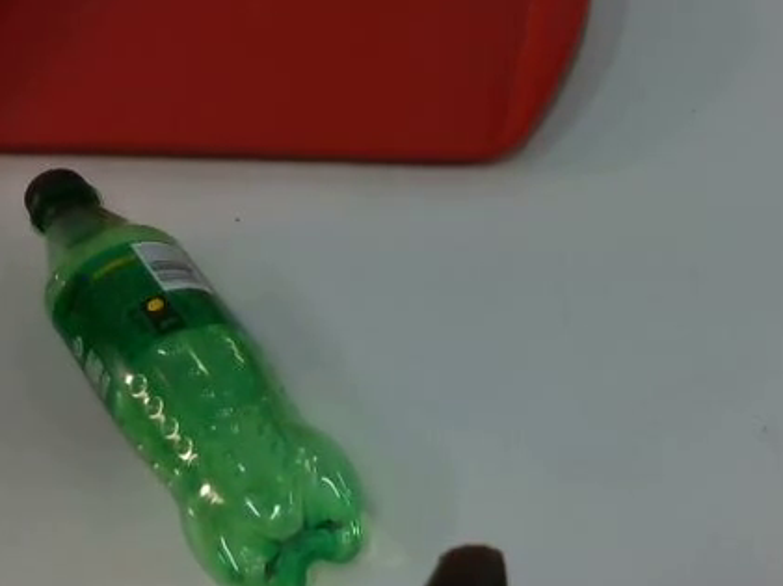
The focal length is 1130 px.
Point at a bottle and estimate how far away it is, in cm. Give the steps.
Pixel: (266, 493)
Edges: (116, 419), (247, 338)
Size in pixels = sqrt((247 - 116)**2 + (419 - 338)**2) = 154 px
Physical size ~ 5.7 cm
Depth = focal length * physical size / size in pixels = 1130 * 5.7 / 154 = 41.8 cm
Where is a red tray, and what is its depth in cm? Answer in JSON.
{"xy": [320, 15], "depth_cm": 65.5}
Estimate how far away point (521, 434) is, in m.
0.466
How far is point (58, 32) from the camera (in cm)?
65.8
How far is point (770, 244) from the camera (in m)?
0.525
